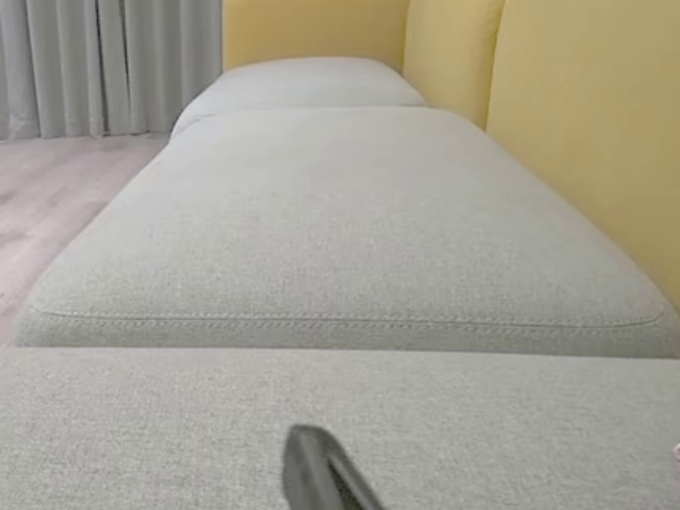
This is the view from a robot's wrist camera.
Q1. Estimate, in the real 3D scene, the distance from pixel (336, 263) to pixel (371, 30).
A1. 225.7 cm

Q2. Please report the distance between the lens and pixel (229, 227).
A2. 75.2 cm

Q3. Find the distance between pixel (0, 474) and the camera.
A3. 29.7 cm

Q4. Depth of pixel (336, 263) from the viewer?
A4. 68.6 cm

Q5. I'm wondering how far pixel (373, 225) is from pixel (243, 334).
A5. 19.2 cm

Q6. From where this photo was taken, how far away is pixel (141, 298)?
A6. 64.0 cm

